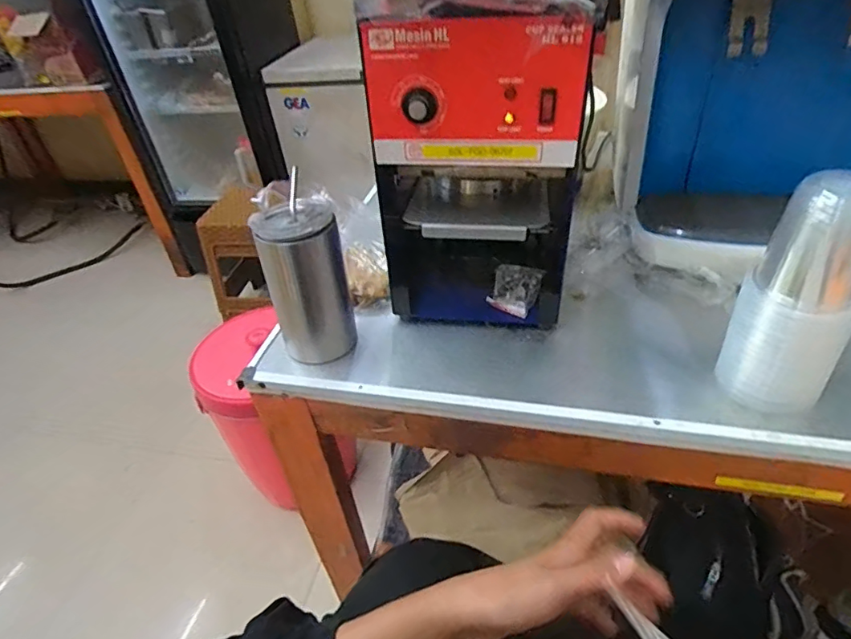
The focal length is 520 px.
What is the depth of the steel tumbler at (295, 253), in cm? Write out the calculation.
Edges: (292, 170), (347, 354)
Actual span ~ 21.8 cm
Span in the image = sqrt((347 - 292)**2 + (354 - 170)**2) = 192 px
Depth = focal length * actual span / span in the image = 520 * 21.8 / 192 = 59.0 cm
